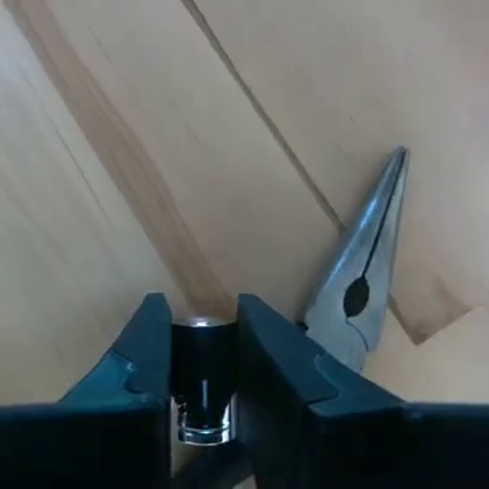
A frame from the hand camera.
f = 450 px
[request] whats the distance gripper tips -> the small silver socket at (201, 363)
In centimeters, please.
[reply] approx. 1.7 cm
